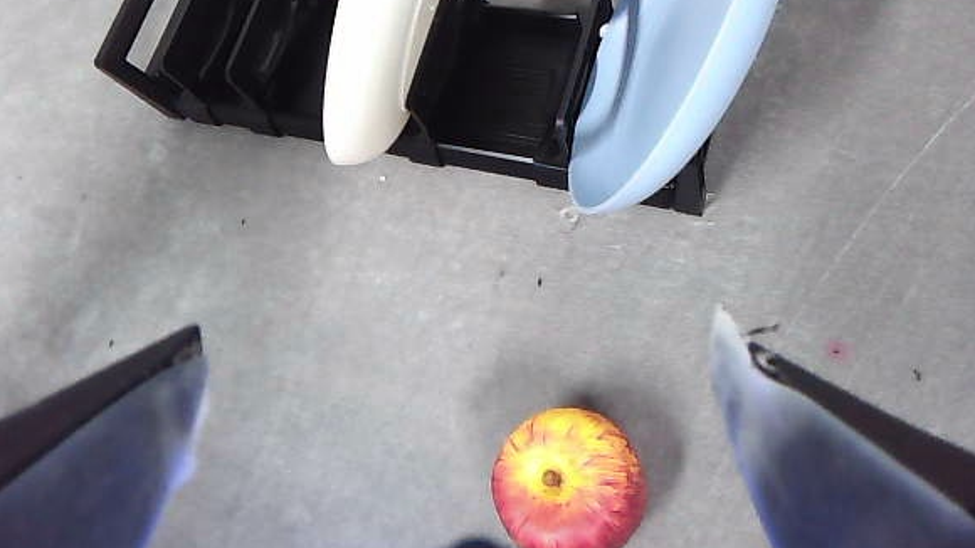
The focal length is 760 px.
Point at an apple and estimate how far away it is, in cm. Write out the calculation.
Location: (569, 486)
Opposite edges: (505, 525), (633, 448)
Apparent span = √((633 − 505)² + (525 − 448)²) = 149 px
Physical span ≈ 6.9 cm
Depth = focal length × physical span / apparent span = 760 × 6.9 / 149 = 35.2 cm
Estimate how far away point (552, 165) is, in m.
0.44
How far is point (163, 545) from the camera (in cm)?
45.6
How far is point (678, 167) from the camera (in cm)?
31.3
